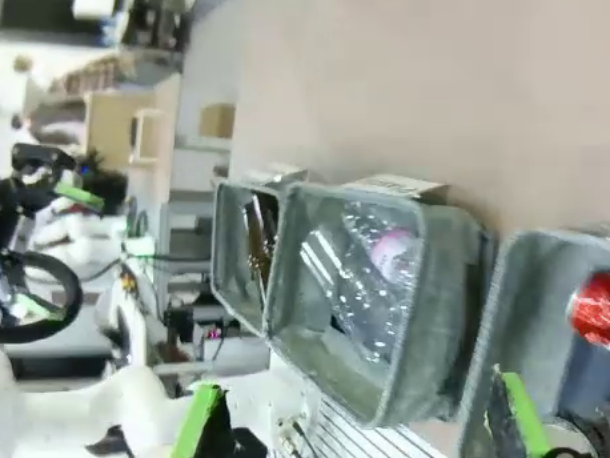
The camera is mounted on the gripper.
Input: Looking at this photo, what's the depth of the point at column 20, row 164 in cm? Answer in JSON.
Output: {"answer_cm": 36.5}
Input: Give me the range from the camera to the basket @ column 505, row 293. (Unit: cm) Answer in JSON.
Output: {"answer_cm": 33.9}
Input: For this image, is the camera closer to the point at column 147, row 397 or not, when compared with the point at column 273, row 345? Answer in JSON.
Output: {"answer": false}
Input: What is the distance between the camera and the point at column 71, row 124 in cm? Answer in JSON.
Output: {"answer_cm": 440.6}
